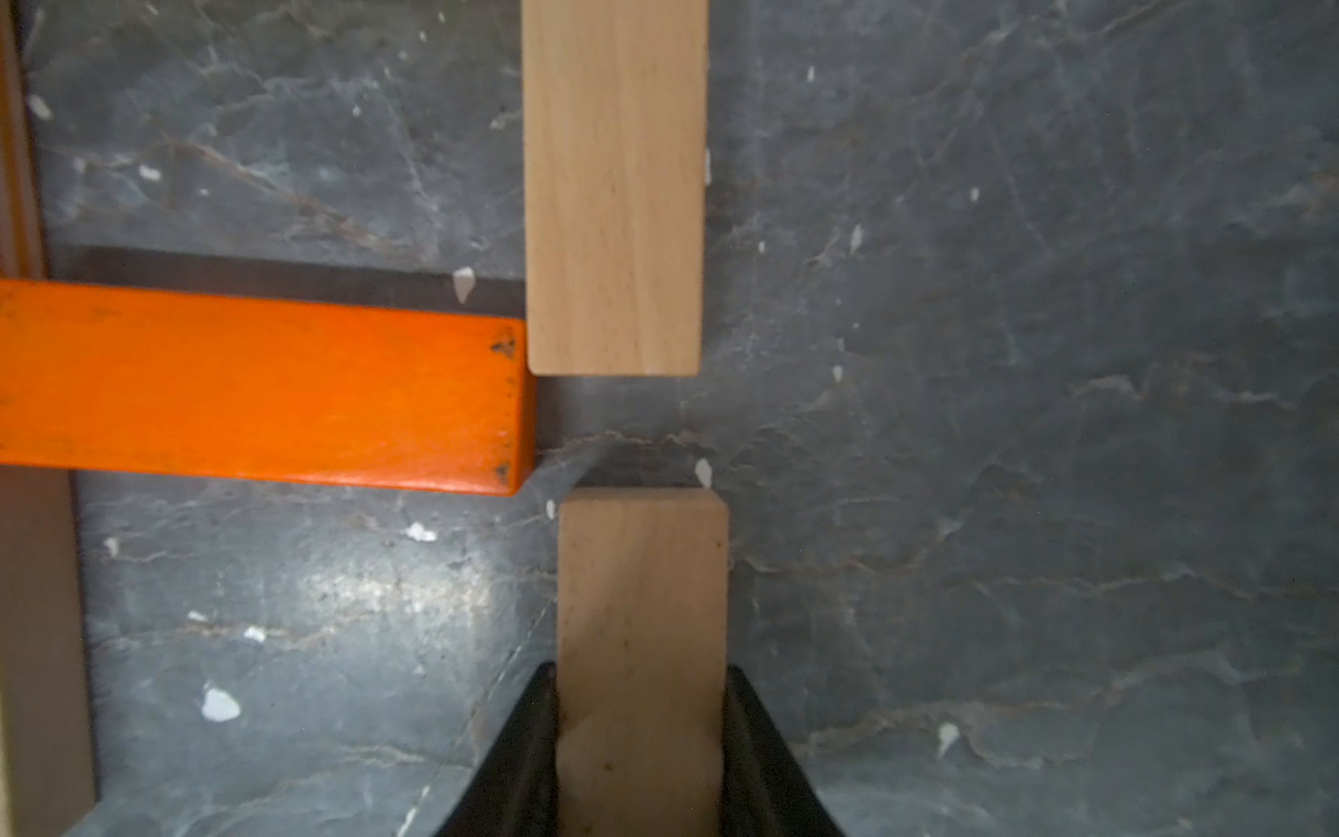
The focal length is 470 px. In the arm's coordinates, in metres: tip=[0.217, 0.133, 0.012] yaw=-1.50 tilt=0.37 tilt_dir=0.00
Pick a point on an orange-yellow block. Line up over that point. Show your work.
Orange-yellow block: pixel (150, 381)
Where the gripper would land: (648, 686)
Offset right in the picture ≈ -0.083 m
Offset up in the picture ≈ 0.057 m
Picture right, in the arm's axes = (cos(yaw), sin(yaw)) = (cos(-1.50), sin(-1.50)) = (0.071, -0.997)
Picture up, in the arm's axes = (-sin(yaw), cos(yaw)) = (0.997, 0.071)
Move = offset right × picture right + offset up × picture up = -0.083 × (0.071, -0.997) + 0.057 × (0.997, 0.071) = (0.051, 0.087) m
Goal = tip + move = (0.217, 0.133) + (0.051, 0.087) = (0.268, 0.220) m
Length of the move = √(0.051² + 0.087²) = 0.101 m
Lined up to begin with (within 0.02 m)? 0.101 ≥ 0.02, so no
